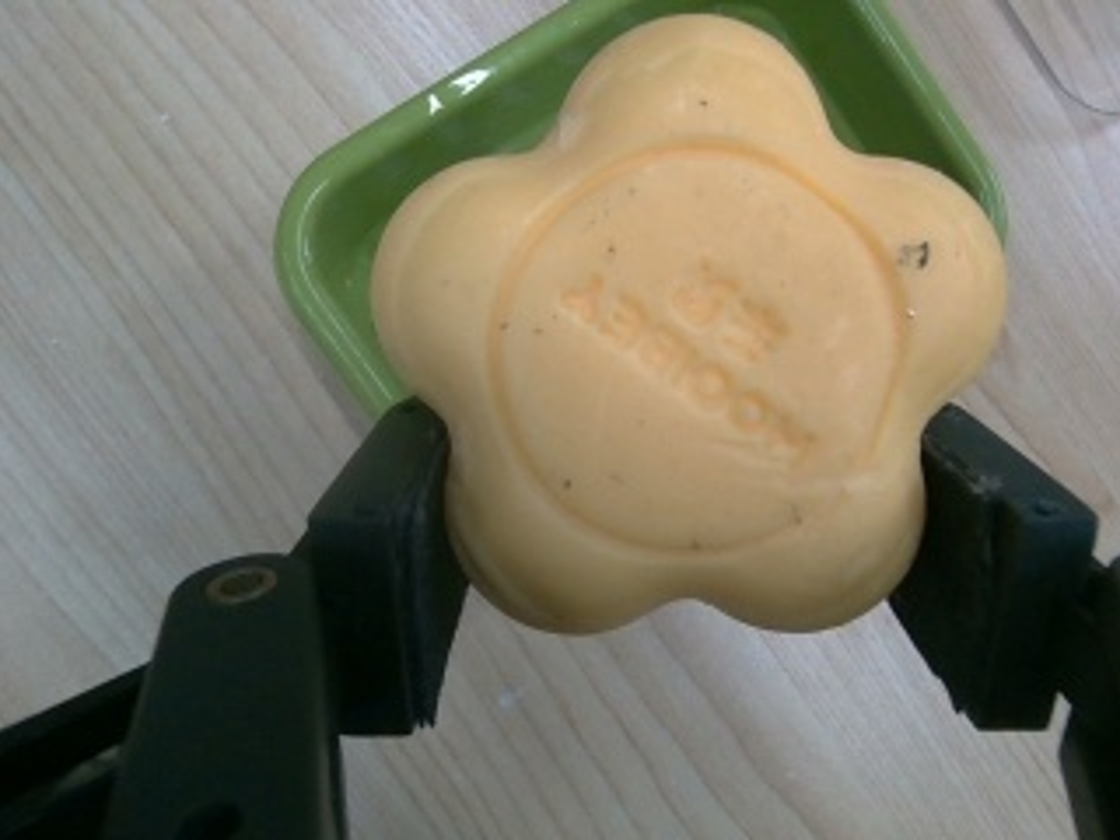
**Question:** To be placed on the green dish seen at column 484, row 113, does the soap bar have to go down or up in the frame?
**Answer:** up

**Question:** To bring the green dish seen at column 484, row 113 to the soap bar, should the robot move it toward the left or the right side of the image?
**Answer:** right

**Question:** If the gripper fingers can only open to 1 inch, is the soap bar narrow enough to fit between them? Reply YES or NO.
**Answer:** NO

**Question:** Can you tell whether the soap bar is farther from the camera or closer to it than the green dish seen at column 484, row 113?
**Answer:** closer

